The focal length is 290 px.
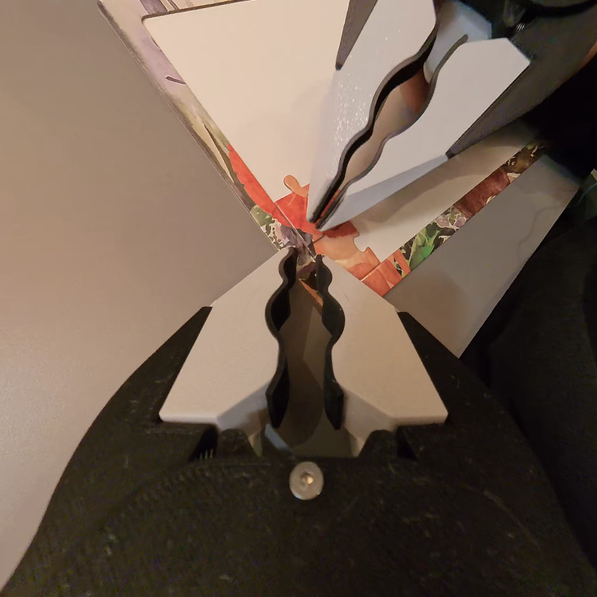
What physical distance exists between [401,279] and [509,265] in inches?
3.81

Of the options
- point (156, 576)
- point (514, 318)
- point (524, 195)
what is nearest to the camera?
point (156, 576)

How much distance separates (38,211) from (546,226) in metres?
0.330

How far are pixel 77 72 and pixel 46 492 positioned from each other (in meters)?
0.183

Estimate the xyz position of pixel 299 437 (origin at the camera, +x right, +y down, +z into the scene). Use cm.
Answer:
(0.1, 6.5, 13.9)

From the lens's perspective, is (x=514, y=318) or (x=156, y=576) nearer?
(x=156, y=576)

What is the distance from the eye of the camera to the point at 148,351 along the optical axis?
128 mm

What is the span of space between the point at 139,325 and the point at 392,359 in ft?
0.351

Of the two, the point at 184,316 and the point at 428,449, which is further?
the point at 184,316

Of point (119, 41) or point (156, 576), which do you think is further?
point (119, 41)

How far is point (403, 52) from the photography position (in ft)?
0.354

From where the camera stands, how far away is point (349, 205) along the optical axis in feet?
0.437

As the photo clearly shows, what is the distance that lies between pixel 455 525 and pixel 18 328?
5.96 inches

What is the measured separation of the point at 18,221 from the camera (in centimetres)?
12.3

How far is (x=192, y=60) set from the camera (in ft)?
0.525

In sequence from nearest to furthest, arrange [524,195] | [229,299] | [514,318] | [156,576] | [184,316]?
[156,576] < [229,299] < [184,316] < [514,318] < [524,195]

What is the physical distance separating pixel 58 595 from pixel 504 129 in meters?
0.340

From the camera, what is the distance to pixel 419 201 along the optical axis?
0.189 m

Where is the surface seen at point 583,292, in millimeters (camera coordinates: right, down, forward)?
(174, -4, 167)

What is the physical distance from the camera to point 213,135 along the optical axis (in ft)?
0.509

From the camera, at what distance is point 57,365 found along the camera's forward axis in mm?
118

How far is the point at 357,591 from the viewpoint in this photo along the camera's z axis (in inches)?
1.61

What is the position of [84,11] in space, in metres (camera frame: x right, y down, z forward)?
(-0.110, -0.149, 0.147)
